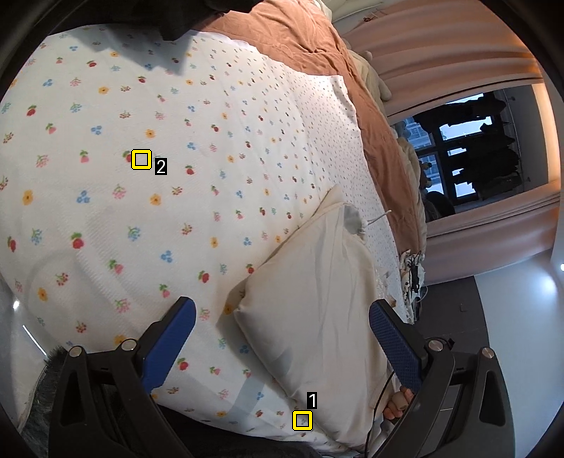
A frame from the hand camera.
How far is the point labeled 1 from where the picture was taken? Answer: About 0.160 meters.
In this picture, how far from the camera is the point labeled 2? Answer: About 0.097 meters.
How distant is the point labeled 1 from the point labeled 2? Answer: About 0.252 meters.
